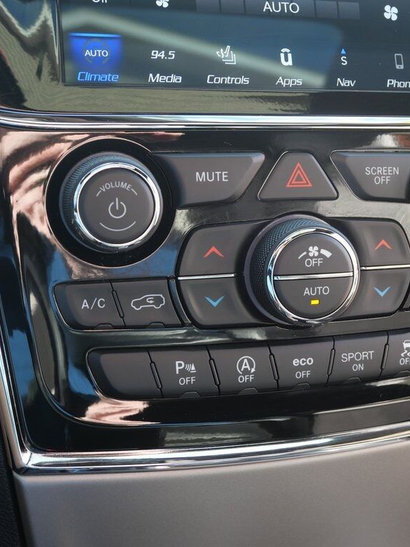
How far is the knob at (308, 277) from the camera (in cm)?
32.7
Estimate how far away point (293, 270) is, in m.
0.318
